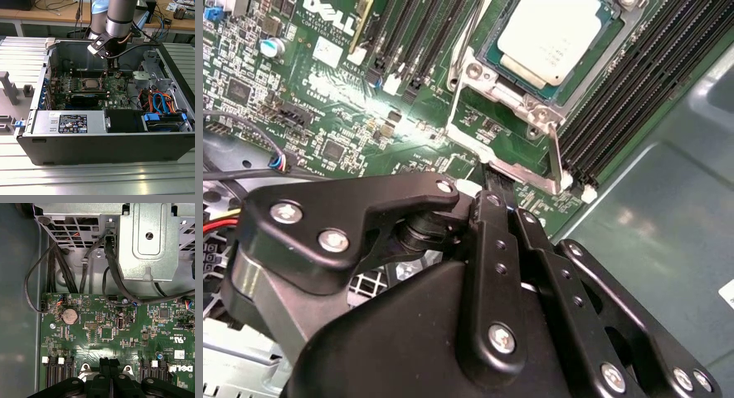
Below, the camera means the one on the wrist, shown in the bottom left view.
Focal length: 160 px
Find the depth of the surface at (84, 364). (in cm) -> 21.1
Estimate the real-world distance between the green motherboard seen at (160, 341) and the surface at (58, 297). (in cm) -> 14.6
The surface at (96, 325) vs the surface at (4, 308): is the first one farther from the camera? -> yes
